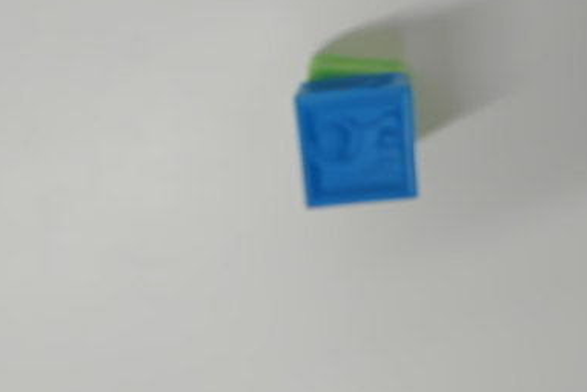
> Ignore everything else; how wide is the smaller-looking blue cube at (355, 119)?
53 millimetres
